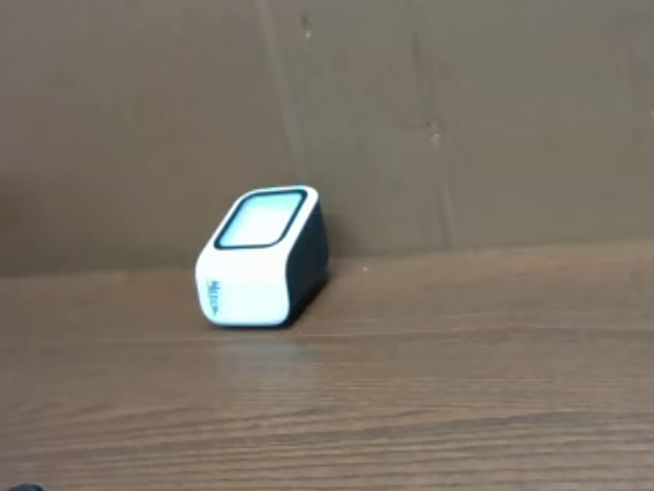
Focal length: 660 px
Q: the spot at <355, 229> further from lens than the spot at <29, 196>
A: no
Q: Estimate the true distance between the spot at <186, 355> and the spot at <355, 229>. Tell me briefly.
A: That's roughly 214 mm.
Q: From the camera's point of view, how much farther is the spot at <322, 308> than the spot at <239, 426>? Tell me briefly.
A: Something like 138 mm.
